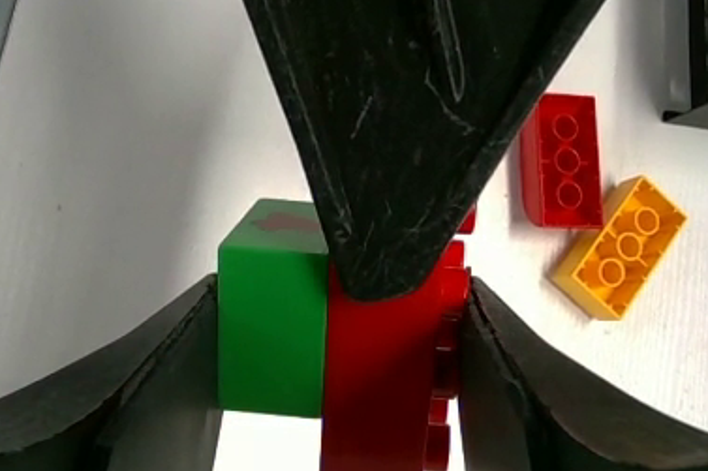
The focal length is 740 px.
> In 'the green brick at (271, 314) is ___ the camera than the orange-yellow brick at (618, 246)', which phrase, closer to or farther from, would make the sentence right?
closer to
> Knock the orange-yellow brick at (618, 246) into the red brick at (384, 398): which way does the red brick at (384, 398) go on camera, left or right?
left
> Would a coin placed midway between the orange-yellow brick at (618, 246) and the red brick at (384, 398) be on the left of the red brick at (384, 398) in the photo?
no
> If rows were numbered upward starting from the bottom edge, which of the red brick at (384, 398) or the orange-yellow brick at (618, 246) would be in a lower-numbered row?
the red brick
